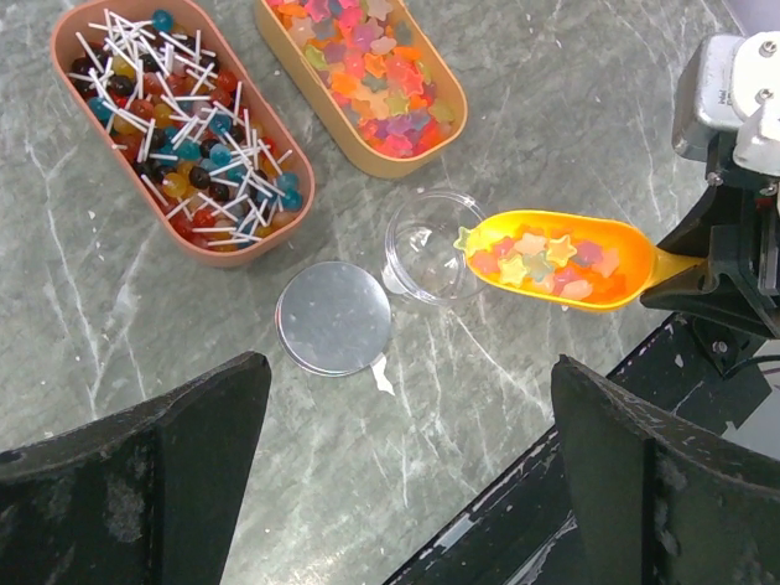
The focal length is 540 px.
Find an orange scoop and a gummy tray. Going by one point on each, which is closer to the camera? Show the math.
Orange scoop: pixel (640, 265), depth ≈ 32.7 cm
Gummy tray: pixel (381, 166), depth ≈ 40.4 cm
Depths: 32.7 < 40.4
Answer: orange scoop
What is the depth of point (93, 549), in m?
0.072
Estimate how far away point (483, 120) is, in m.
0.479
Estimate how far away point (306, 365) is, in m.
0.381
